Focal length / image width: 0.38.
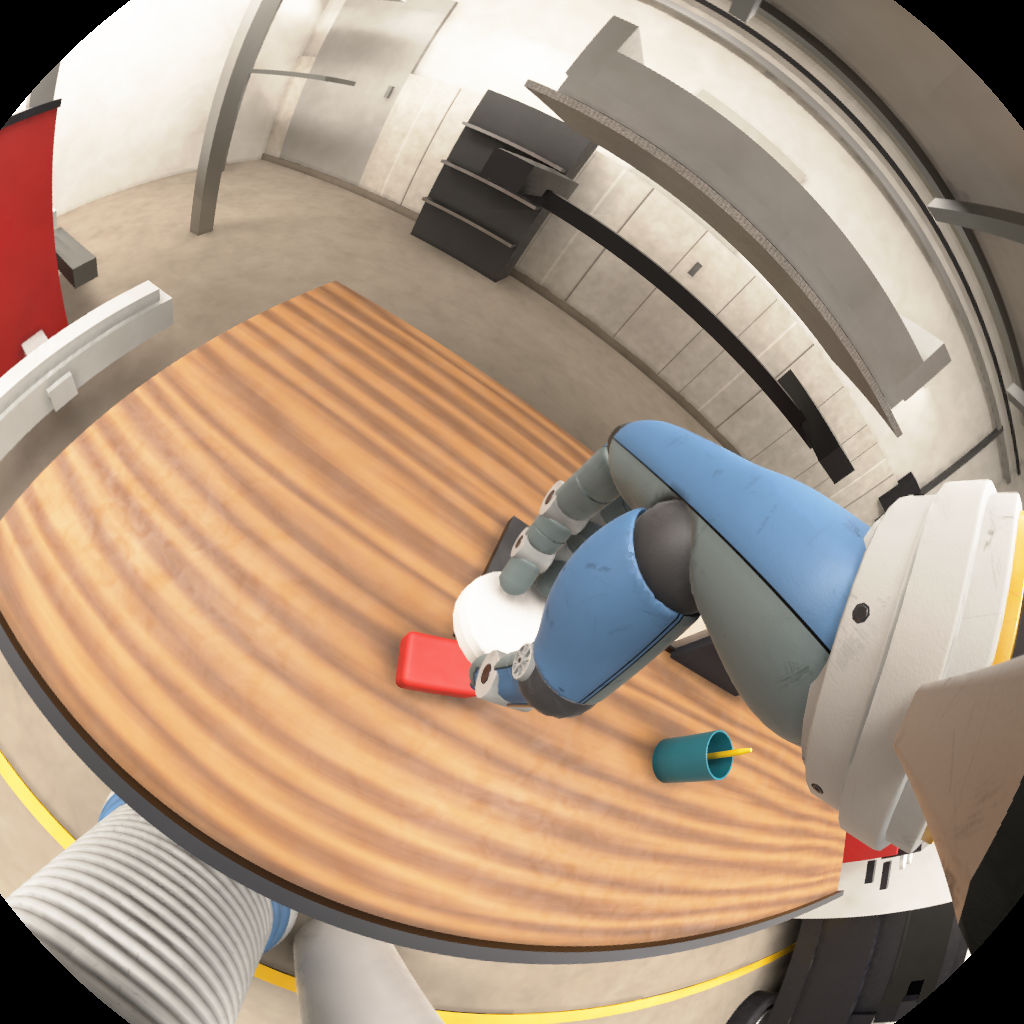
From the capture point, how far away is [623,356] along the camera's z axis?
3574 mm

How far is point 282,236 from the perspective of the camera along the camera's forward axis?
2017 mm

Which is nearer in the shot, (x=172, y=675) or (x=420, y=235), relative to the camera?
(x=172, y=675)

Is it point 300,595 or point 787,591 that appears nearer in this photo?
point 787,591

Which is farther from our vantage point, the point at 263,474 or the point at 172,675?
the point at 263,474

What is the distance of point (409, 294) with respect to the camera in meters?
2.307

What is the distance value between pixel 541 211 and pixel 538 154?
52.5 cm

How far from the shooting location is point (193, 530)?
0.331 meters

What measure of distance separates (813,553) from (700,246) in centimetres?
380.7

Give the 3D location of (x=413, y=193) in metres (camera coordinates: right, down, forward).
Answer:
(-1.021, -3.300, 2.940)

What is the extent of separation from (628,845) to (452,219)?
3927 millimetres

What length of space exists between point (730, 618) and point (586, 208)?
384.6 cm

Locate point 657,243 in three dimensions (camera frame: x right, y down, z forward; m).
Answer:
(1.306, -2.410, 2.700)

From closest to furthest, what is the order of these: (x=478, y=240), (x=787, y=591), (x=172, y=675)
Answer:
(x=787, y=591)
(x=172, y=675)
(x=478, y=240)

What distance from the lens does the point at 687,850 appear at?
403mm

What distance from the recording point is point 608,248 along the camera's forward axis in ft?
5.287

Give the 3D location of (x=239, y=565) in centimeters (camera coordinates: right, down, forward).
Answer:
(-29.9, 5.9, 34.7)

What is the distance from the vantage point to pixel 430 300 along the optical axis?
2.385m

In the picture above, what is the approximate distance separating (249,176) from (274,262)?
96.65 inches

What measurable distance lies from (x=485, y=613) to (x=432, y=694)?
19.8 cm

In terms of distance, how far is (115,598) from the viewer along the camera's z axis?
24.4 cm

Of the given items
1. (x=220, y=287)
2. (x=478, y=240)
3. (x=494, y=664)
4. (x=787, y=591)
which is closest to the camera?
(x=787, y=591)

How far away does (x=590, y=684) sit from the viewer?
0.128 m
